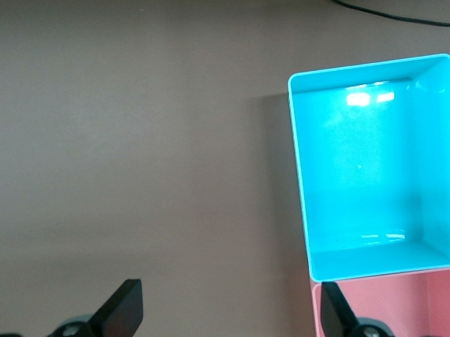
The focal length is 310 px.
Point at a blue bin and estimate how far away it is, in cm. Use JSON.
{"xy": [375, 124], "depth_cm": 54.1}
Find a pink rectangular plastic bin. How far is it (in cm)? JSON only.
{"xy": [424, 302], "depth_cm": 56.2}
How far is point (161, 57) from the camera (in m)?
0.538
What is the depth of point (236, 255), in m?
0.570
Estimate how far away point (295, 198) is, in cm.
55.7
